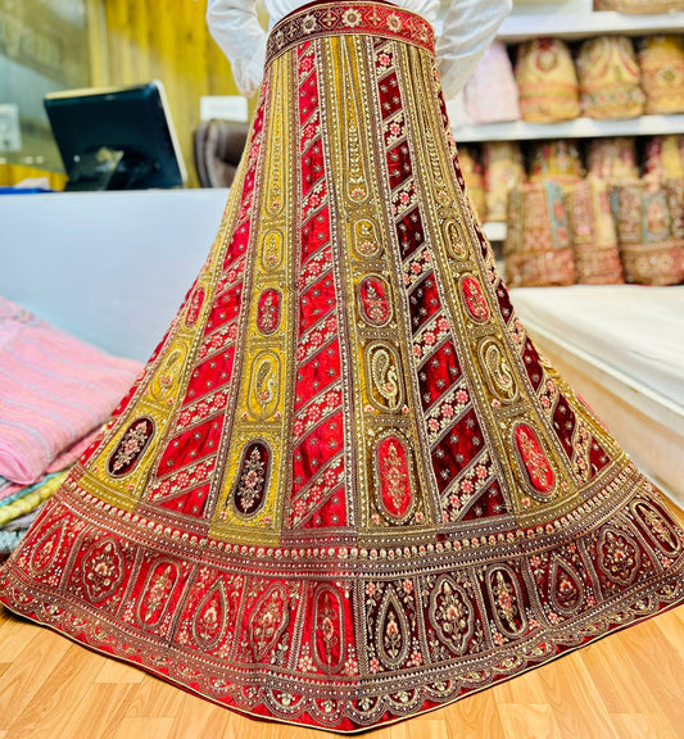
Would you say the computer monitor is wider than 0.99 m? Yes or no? No.
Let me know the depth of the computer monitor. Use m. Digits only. 3.50
